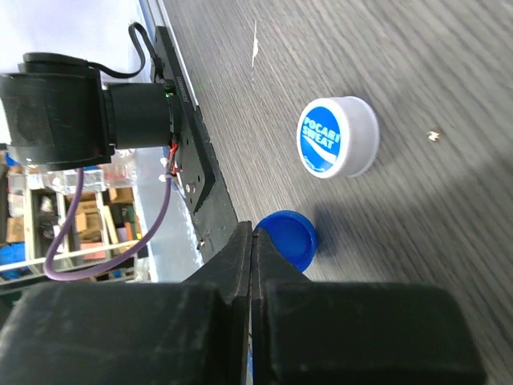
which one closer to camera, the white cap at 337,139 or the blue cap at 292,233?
white cap
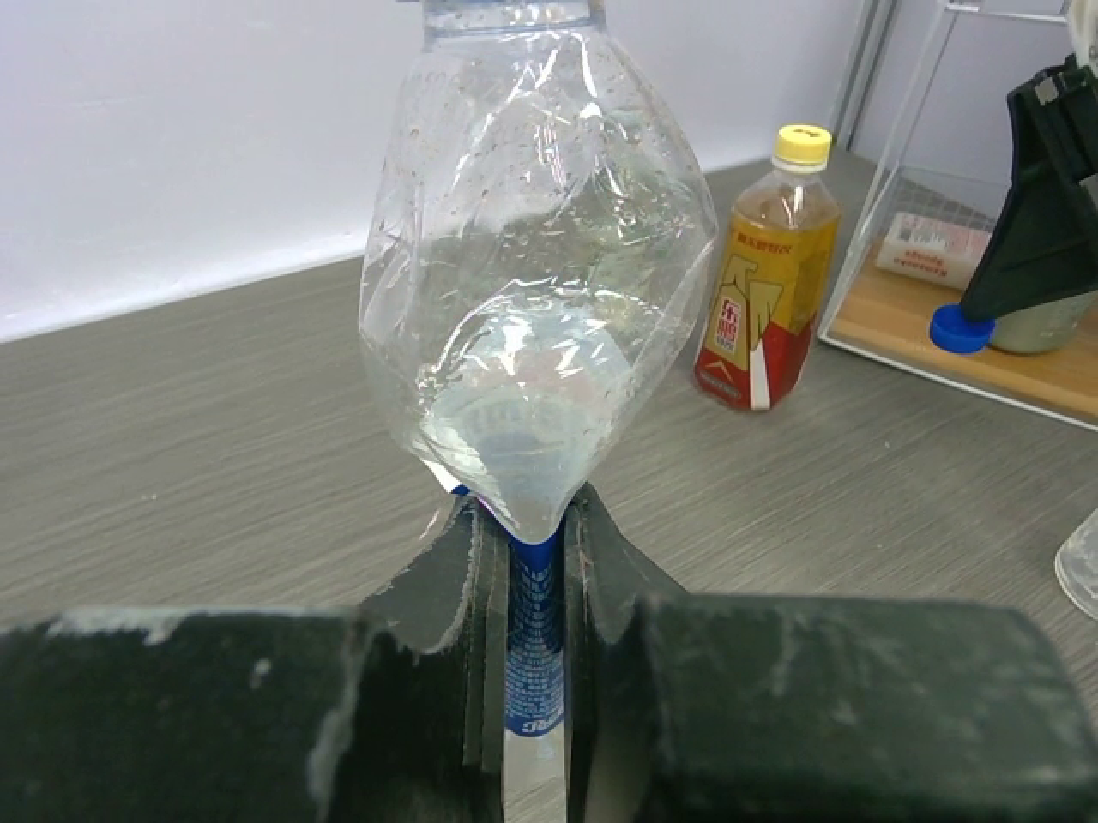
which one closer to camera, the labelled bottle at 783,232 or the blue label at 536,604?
blue label
